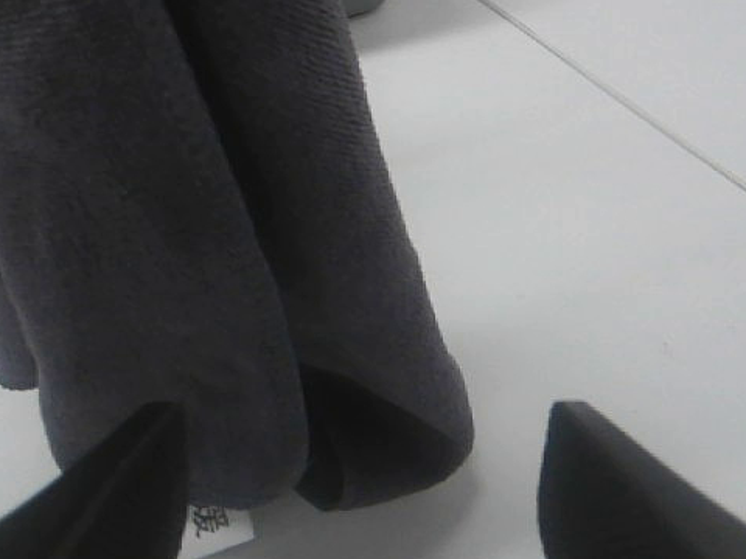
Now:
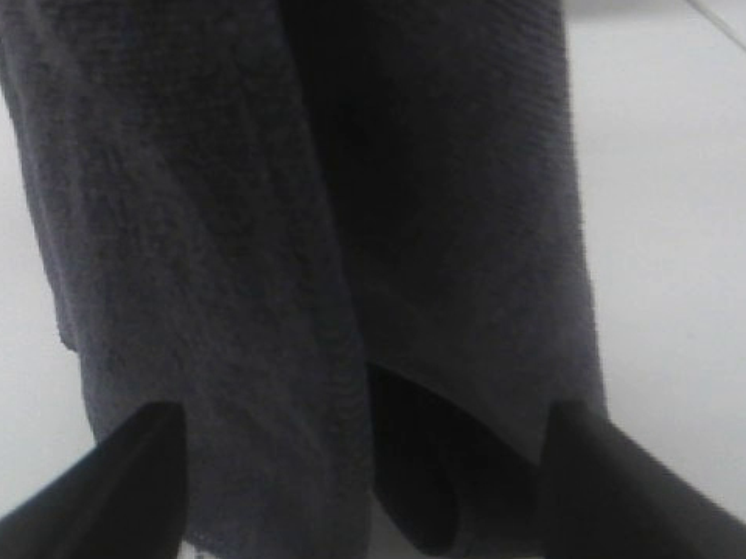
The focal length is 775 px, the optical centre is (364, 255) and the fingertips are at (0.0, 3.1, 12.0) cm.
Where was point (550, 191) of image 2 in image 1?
[362, 185]
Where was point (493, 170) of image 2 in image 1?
[319, 173]
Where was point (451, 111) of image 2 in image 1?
[284, 137]
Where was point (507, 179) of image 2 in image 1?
[331, 179]
